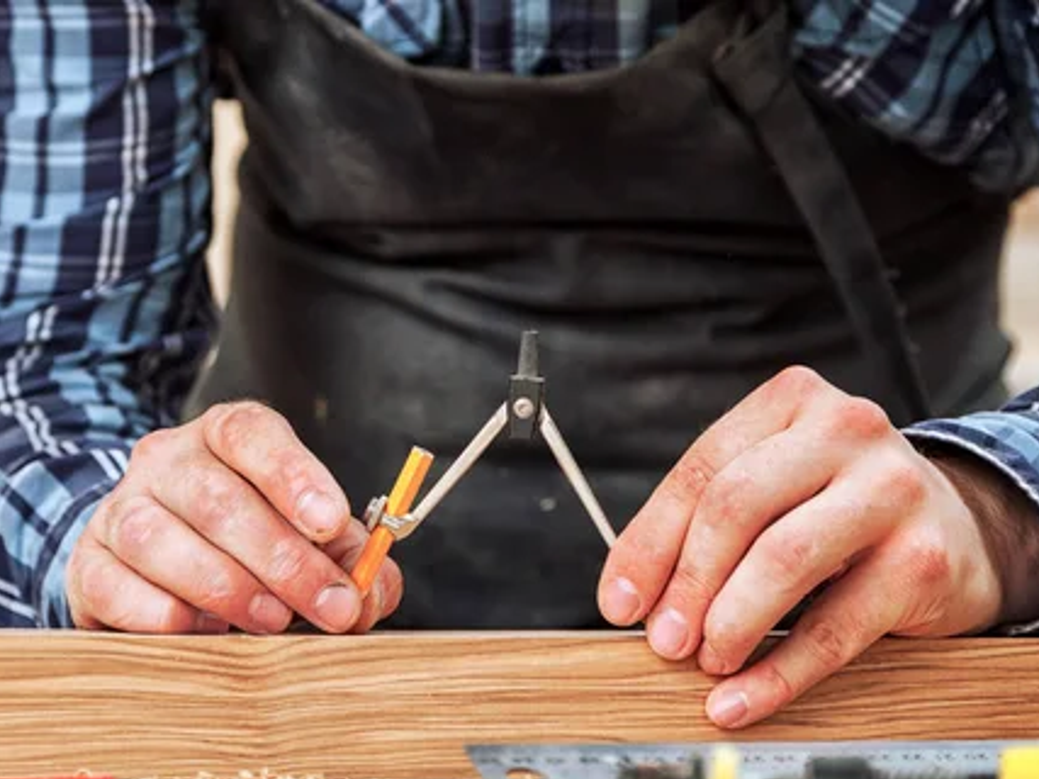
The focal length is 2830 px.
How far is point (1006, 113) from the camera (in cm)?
141.7
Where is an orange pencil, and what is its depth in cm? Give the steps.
Location: (395, 510)
Edges: (358, 590), (424, 451)
Apparent span = sqrt((424 - 358)^2 + (590 - 451)^2) = 154 px
True span: about 6.0 cm
Distance from the camera = focal length * true span / apparent span = 2830 * 6.0 / 154 = 110.3 cm
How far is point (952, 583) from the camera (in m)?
1.108
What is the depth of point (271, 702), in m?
1.113
